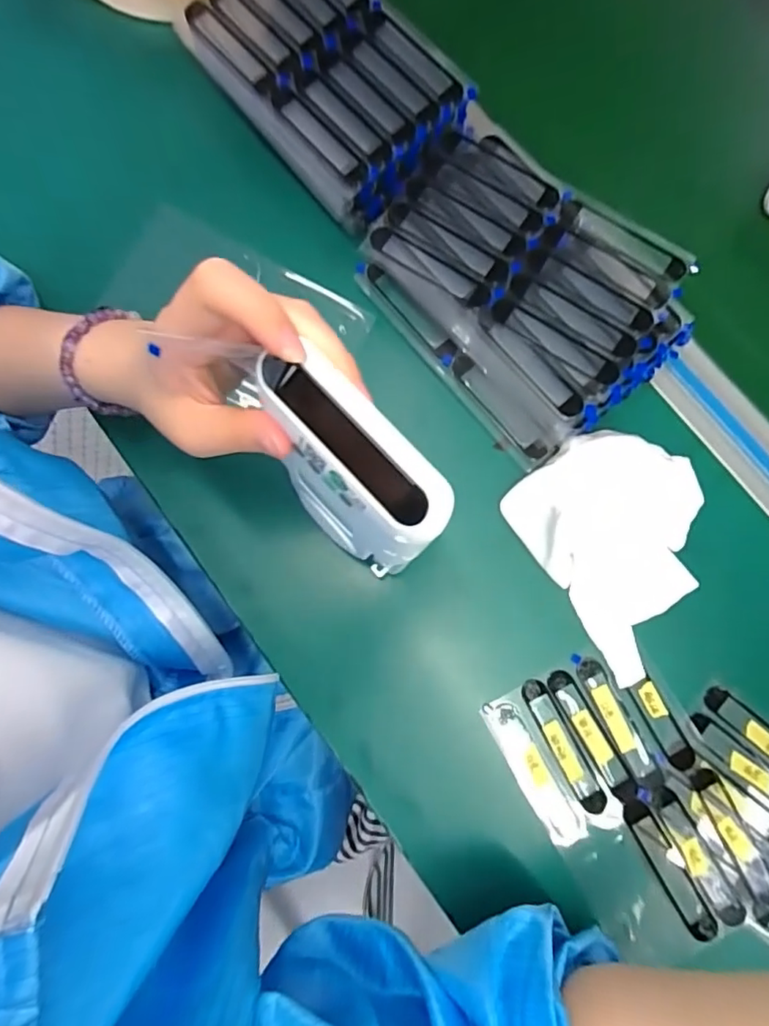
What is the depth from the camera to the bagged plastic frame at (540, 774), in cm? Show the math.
Opposite edges: (491, 701), (576, 843)
True span across the line of sight ≈ 9.5 cm
Span in pixels = √((576 - 491)² + (843 - 701)²) = 165 px
Focal length ≈ 570 px
Distance = focal length × true span / span in pixels = 570 × 9.5 / 165 = 32.8 cm
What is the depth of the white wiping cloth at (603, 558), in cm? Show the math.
Opposite edges: (512, 486), (644, 680)
True span across the line of sight ≈ 13.9 cm
Span in pixels = √((644 - 512)² + (680 - 486)²) = 235 px
Distance = focal length × true span / span in pixels = 570 × 13.9 / 235 = 33.7 cm
